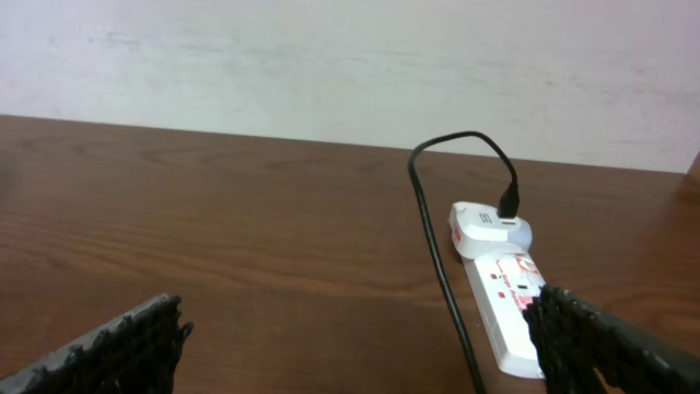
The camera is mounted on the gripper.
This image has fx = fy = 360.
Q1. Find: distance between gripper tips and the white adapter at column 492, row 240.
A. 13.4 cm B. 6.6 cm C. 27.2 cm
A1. C.

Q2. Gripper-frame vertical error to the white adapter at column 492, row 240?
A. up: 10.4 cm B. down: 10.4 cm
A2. B.

